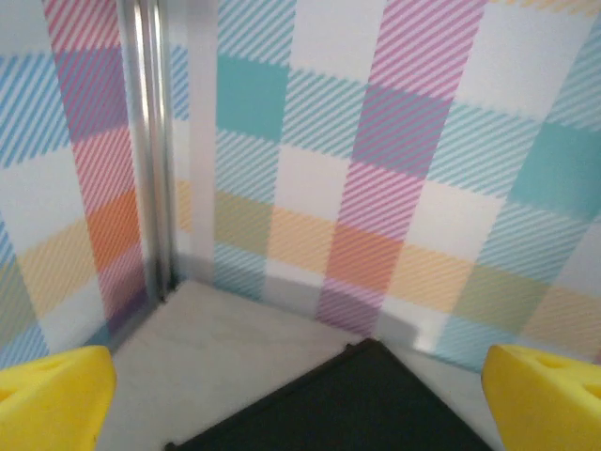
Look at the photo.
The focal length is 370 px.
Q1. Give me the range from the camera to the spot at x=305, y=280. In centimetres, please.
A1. 54 cm

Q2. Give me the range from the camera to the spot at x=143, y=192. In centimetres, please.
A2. 50 cm

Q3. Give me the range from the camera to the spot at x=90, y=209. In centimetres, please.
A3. 42 cm

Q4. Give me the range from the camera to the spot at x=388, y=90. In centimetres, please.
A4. 38 cm

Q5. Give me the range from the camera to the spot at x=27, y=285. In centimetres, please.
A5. 37 cm

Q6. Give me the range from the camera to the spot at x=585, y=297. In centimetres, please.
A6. 42 cm

